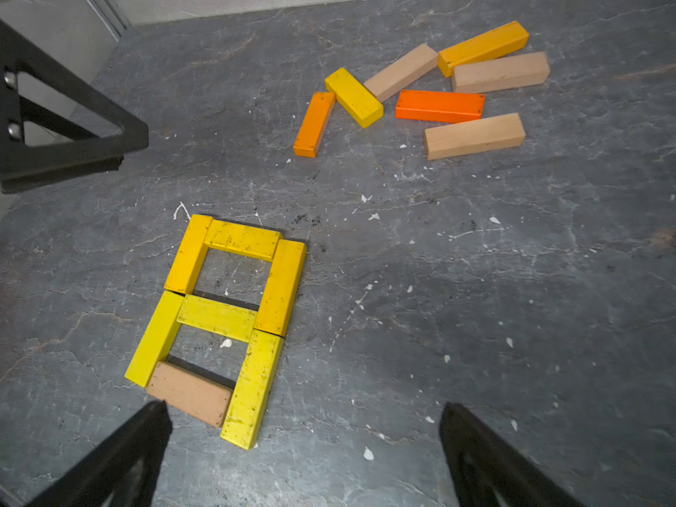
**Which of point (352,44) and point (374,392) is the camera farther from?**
Point (352,44).

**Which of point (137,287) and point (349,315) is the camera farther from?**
Point (137,287).

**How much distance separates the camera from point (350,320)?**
Roughly 27.0 cm.

